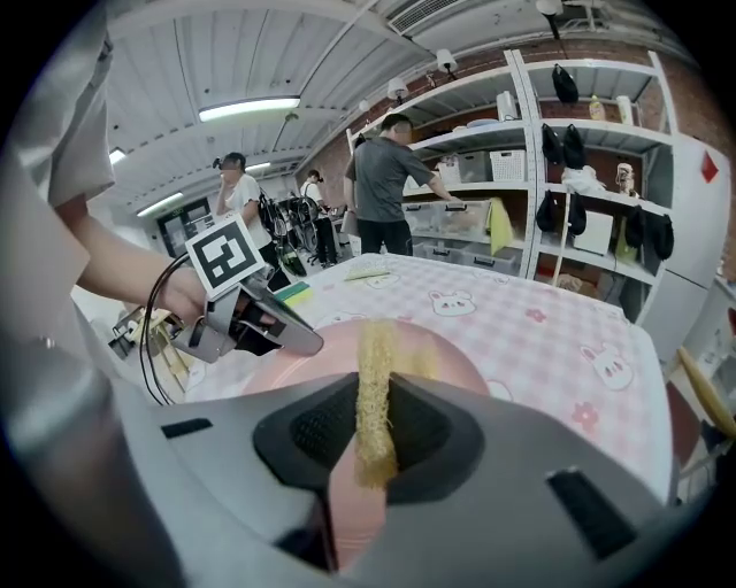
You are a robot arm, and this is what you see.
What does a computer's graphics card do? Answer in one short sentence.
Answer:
A graphics card processes and produces the images shown on a computer's screen.
Ranking the plate at pixel x=443, y=362 and pixel x=335, y=335 by distance from the camera, which comes out farther? Answer in a sentence.
Answer:
Of the pair the plate at pixel x=443, y=362 and pixel x=335, y=335, the one farther out is pixel x=335, y=335.
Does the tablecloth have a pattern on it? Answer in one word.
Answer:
Yes
What's the camera depth reading for pixel x=446, y=275? Use cm. No need to be exact. Tell me briefly.
Answer:
The depth of pixel x=446, y=275 is 39 centimeters.
Which object lies further away from the lens, pixel x=415, y=292 or pixel x=276, y=145? Tell me briefly.
Answer:
For pixel x=415, y=292 versus pixel x=276, y=145, the deeper object is pixel x=276, y=145.
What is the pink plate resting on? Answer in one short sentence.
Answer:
The pink plate is on the table covered with a cloth.
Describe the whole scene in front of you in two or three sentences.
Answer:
A gripper holds a rough, yellowish strip above a pink plate on a covered table, while a second gripper with a black-and-white square marker is held nearby by a person's hand. Behind the table, a person in a dark shirt reaches toward white shelves holding bins and other items. More people stand farther back in the room, under long ceiling lights.
